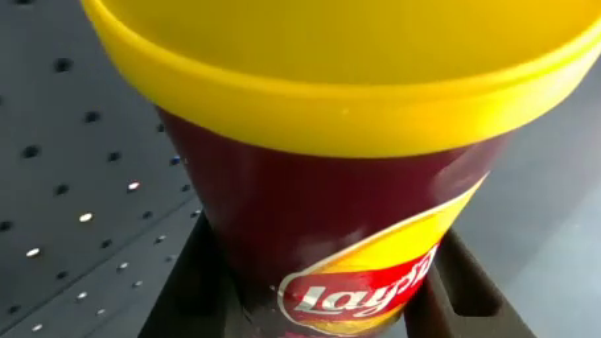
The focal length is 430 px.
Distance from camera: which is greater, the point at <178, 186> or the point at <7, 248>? point at <178, 186>
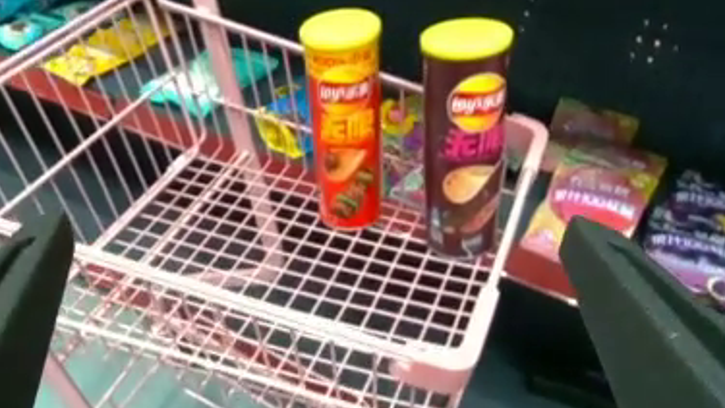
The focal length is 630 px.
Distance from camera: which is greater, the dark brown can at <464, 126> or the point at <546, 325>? point at <546, 325>
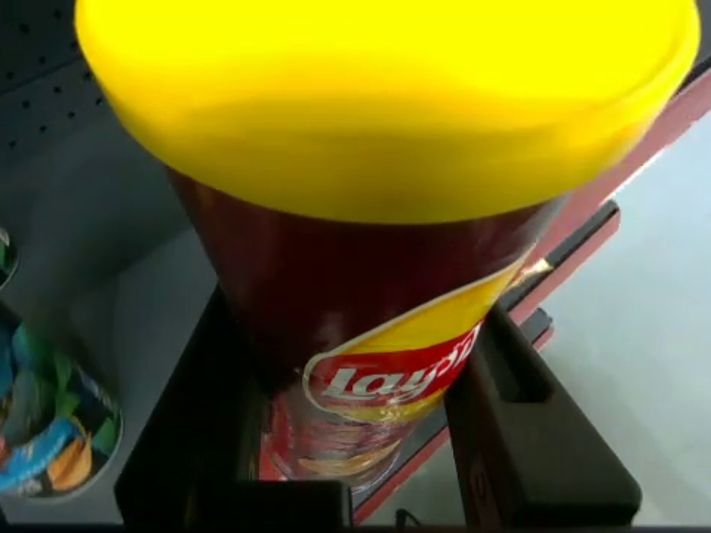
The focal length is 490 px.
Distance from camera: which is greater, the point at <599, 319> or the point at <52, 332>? point at <599, 319>
